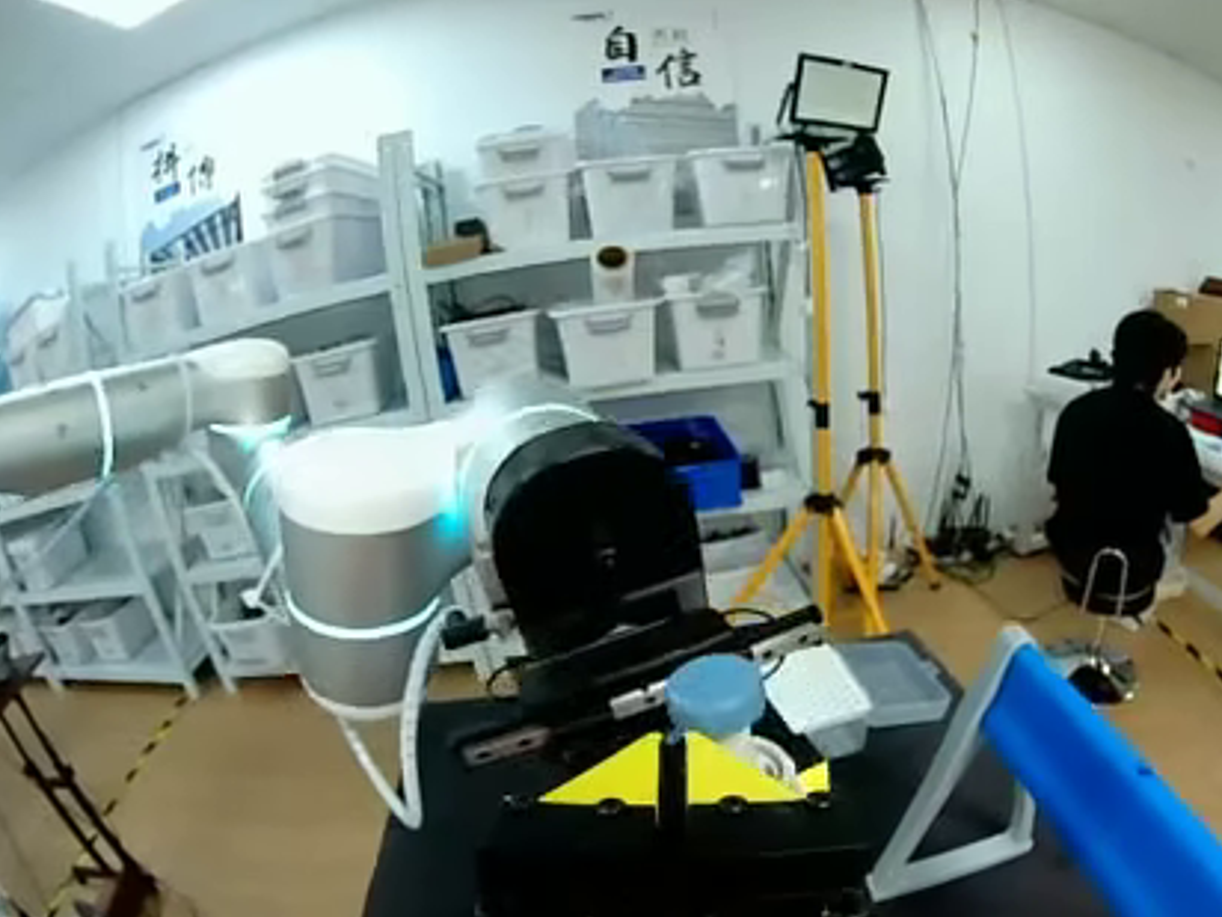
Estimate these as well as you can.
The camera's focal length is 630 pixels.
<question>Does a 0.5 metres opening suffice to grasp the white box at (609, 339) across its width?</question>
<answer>Yes.</answer>
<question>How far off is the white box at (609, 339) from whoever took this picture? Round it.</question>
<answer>About 1.7 metres.</answer>
